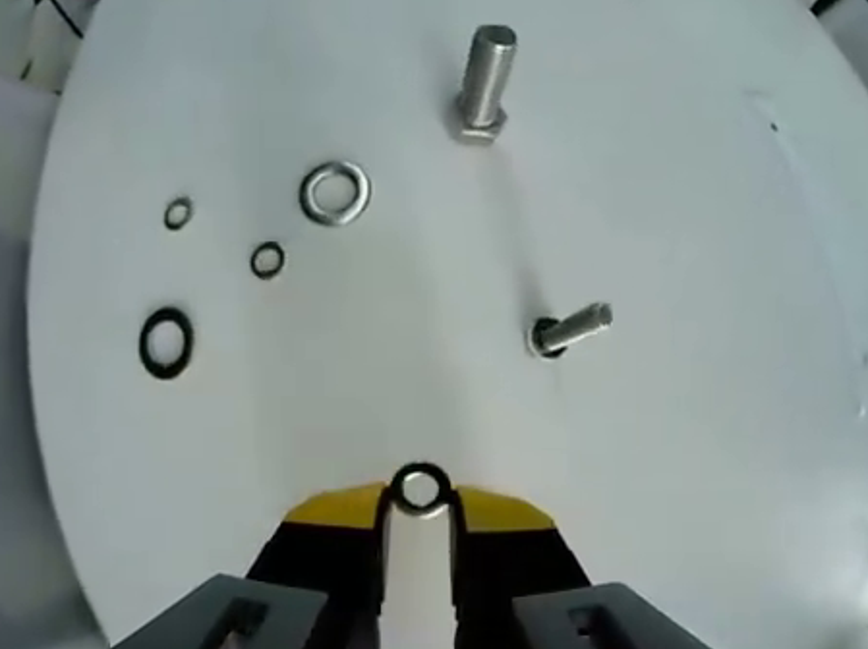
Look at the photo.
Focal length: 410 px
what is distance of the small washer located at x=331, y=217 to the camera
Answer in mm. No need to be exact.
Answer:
That's 188 millimetres.
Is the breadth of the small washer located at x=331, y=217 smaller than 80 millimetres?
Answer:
yes
